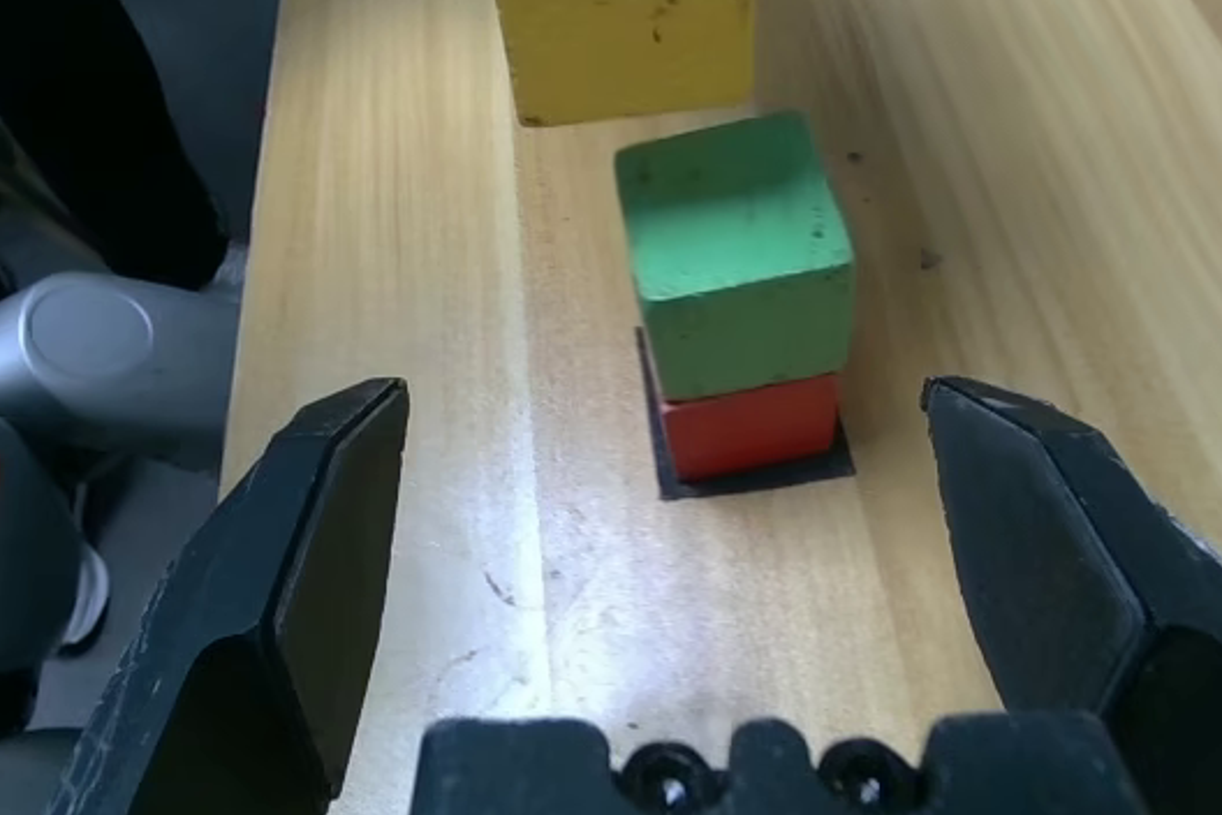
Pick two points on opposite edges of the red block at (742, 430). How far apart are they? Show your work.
Physical size ≈ 4.0 cm
Endpoints: (668, 443), (839, 415)
Apparent size = sqrt((839 - 668)^2 + (443 - 415)^2) = 173 px
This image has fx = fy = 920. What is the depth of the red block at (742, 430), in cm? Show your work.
Distance from the camera = focal length * physical size / apparent size = 920 * 4.0 / 173 = 21.3 cm
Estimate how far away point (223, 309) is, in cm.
49.9
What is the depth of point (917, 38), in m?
0.293
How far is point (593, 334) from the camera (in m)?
0.255
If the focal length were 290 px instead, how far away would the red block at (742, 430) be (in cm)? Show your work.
Distance from the camera = focal length * physical size / apparent size = 290 * 4.0 / 173 = 6.7 cm
